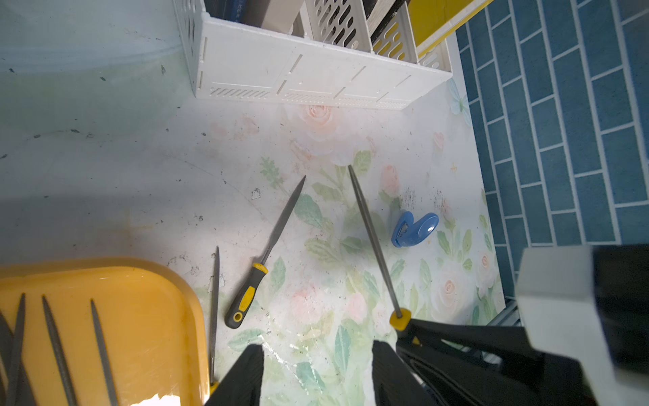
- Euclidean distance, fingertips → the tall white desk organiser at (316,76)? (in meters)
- 0.242 meters
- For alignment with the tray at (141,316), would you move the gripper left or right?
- left
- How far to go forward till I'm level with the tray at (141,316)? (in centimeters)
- 7.1 centimeters
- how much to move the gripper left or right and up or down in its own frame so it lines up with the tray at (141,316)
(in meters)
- 0.146 meters left; 0.065 meters down
